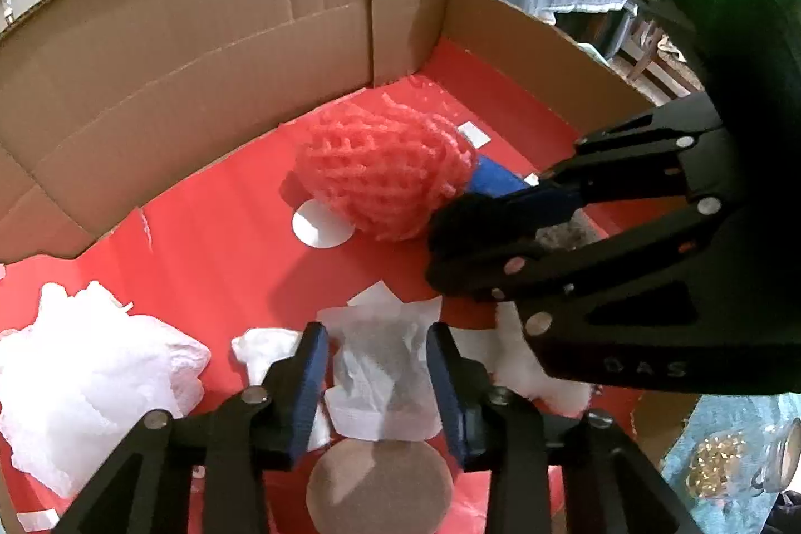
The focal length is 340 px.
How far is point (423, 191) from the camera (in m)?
0.134
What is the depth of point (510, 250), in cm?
11.3
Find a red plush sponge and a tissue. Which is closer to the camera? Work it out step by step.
Red plush sponge: pixel (386, 169), depth: about 13.0 cm
Tissue: pixel (117, 363), depth: about 7.6 cm
Compare the depths: 7.6 < 13.0
Closer: tissue
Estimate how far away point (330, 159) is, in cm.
14.1
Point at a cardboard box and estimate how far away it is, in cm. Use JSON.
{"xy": [160, 61], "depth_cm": 11.8}
